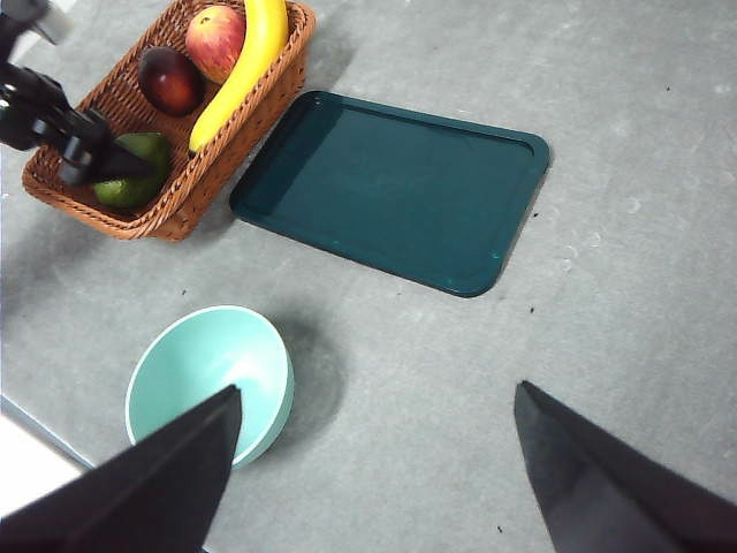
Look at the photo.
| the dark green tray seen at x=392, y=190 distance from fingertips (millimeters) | 357 |
